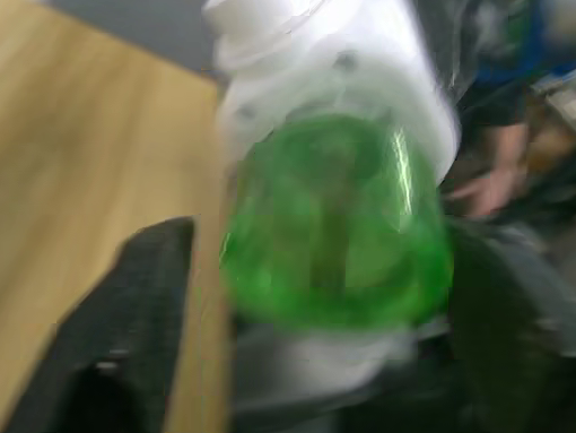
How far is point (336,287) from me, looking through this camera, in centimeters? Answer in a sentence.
The estimated depth of point (336,287) from the camera is 8.1 centimetres.

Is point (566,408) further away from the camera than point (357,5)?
nope

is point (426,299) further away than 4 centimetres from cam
yep

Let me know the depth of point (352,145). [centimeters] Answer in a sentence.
Point (352,145) appears at a camera distance of 8.1 centimetres.

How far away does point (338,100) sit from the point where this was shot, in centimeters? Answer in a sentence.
From the viewpoint of this photo, point (338,100) is 8.8 centimetres away.

